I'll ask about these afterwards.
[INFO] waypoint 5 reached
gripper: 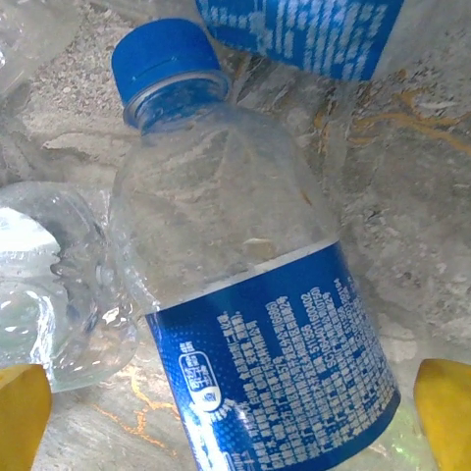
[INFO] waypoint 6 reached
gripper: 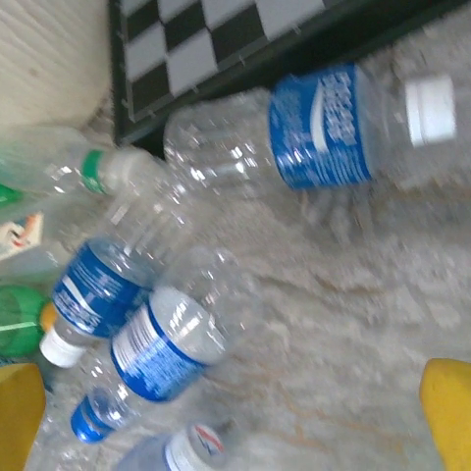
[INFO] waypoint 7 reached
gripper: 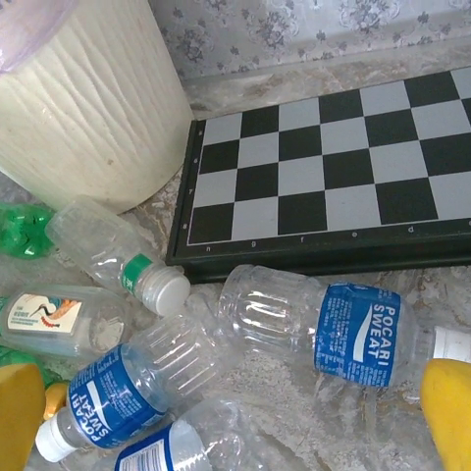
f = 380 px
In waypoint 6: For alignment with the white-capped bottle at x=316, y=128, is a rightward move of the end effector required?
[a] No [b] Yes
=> [b]
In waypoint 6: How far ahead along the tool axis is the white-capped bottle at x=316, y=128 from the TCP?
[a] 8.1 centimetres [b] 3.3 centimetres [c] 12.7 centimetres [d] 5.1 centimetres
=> [c]
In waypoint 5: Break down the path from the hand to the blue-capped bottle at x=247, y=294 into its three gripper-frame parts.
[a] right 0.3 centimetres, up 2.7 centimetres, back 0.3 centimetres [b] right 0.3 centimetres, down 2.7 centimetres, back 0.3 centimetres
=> [a]
